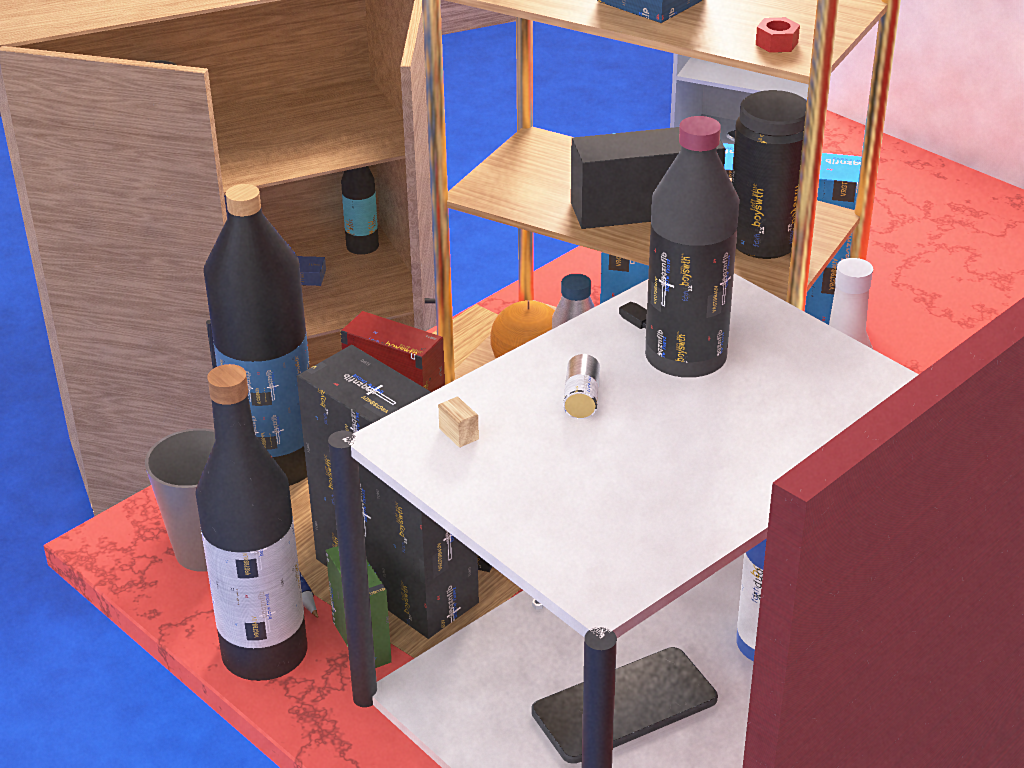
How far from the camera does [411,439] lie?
1295 millimetres

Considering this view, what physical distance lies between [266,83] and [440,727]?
1.76 m

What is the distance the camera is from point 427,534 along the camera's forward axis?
1.45m

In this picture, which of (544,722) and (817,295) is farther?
(817,295)

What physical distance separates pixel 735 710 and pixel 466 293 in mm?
2216

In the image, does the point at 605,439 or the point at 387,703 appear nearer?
the point at 605,439

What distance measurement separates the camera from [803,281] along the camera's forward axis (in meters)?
1.52

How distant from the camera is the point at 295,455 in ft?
5.50

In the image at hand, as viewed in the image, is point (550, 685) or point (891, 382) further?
point (550, 685)

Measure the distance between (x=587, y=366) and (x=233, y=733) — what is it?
1493mm

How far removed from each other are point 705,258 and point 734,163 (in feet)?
0.98

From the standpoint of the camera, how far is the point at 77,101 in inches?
96.08

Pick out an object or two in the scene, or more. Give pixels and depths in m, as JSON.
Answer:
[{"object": "battery", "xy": [581, 386], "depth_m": 1.303}, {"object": "jar", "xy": [767, 171], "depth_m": 1.533}]

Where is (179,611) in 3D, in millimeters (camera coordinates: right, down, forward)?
(-301, 206, 1553)

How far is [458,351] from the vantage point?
187.1 cm

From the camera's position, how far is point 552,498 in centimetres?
123.9

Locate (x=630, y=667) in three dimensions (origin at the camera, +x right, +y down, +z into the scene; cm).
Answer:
(10.1, 24.3, 146.6)

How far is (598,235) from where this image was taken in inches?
64.19
